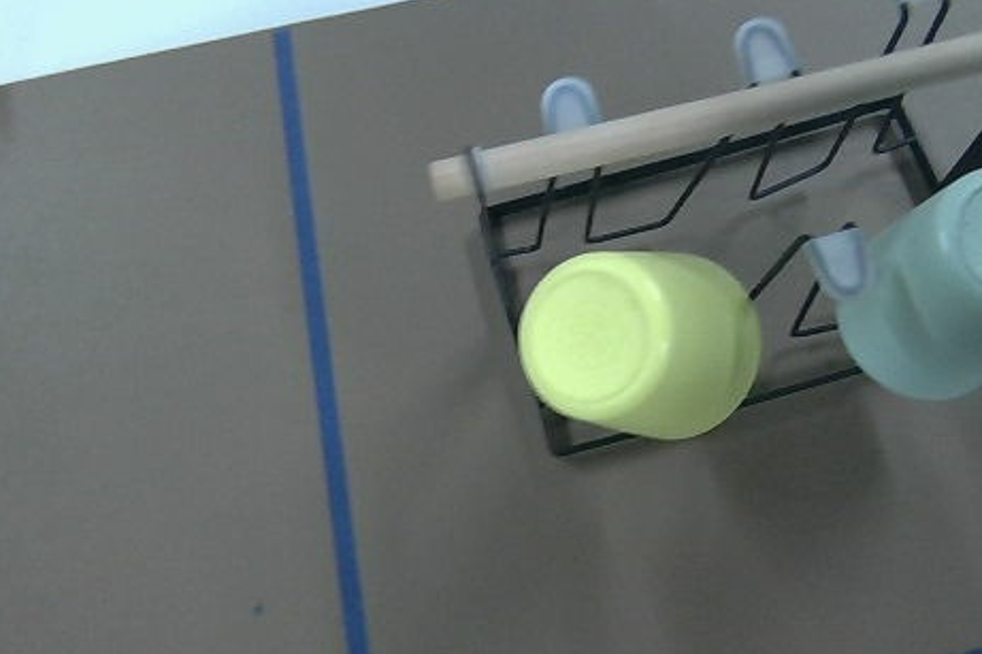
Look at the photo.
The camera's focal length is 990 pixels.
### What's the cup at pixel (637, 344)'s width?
63 millimetres

